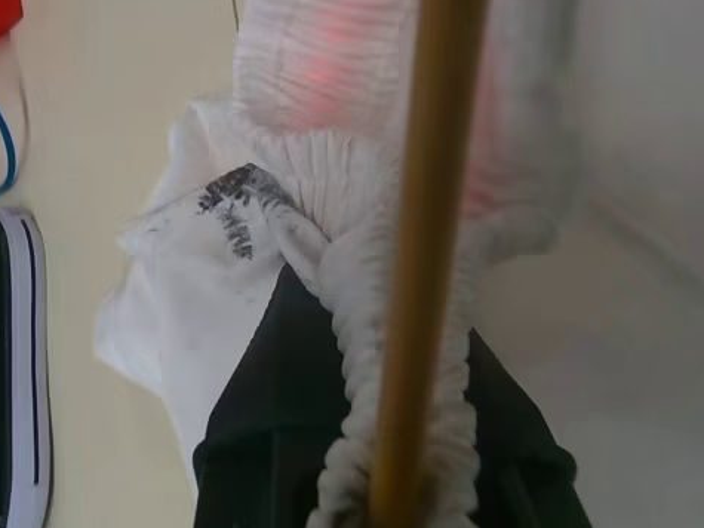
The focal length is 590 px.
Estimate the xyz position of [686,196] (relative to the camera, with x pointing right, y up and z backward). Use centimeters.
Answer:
(9.6, 2.0, -17.4)

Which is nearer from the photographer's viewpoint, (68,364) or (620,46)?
(620,46)

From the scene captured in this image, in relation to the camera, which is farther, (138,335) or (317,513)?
(138,335)

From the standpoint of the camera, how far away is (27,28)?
14.91 inches

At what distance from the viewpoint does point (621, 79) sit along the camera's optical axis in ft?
0.579

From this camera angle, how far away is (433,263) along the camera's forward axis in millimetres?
68

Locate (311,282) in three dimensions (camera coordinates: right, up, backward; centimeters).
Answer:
(-0.5, -0.2, -7.2)

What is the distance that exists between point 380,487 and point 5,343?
0.382 meters

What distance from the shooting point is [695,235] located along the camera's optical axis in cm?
17.4

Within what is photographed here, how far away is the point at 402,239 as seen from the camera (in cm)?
6.8

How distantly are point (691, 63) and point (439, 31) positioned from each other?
0.146m

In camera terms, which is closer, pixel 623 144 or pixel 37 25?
pixel 623 144

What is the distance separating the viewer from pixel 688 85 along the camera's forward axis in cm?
17.0

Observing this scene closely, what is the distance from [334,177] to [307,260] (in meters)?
0.017

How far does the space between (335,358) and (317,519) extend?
1.8 cm

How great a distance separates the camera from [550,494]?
0.065m

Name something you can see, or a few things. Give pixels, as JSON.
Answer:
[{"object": "thin yellow wire hanger", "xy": [437, 172]}, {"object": "gathered waistband", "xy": [363, 321]}]

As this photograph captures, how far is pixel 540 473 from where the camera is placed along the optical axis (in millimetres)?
67
